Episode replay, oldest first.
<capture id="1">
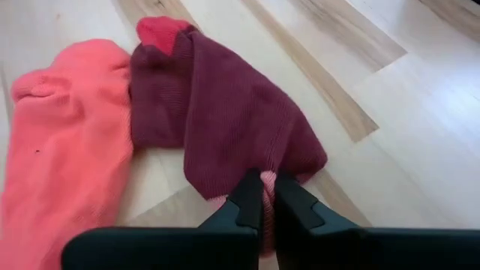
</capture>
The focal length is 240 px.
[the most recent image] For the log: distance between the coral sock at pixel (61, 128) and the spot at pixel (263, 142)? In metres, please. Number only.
0.107
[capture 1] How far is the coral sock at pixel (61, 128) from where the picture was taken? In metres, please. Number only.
0.127
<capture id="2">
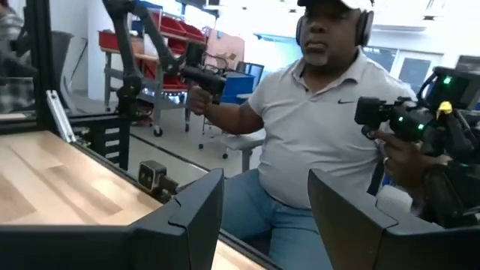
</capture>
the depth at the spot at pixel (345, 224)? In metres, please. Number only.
0.072
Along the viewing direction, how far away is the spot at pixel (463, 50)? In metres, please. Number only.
4.006
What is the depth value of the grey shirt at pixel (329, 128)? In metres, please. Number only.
0.666
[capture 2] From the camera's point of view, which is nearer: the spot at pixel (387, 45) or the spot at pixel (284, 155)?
spot at pixel (284, 155)
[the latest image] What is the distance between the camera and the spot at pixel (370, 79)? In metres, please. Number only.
0.637
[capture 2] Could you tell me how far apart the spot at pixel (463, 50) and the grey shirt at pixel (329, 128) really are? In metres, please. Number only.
5.014
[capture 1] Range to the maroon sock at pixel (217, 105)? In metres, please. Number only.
0.117
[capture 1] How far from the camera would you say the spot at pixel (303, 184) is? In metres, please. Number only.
0.114
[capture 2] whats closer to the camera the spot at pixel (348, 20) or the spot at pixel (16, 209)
spot at pixel (16, 209)
